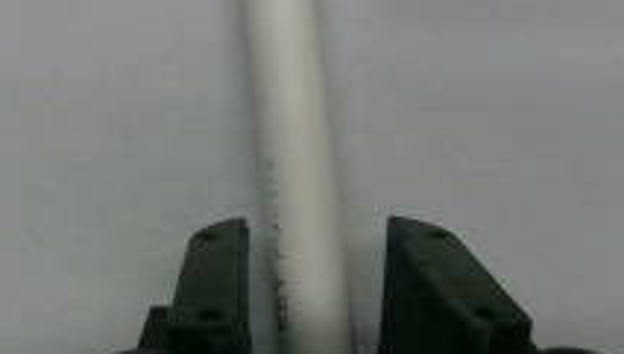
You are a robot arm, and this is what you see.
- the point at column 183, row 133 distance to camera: 11.6 cm
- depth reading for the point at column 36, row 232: 11.2 cm
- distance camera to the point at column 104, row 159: 11.5 cm
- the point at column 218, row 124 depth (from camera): 11.6 cm
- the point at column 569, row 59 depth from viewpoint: 12.0 cm
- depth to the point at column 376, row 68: 11.9 cm
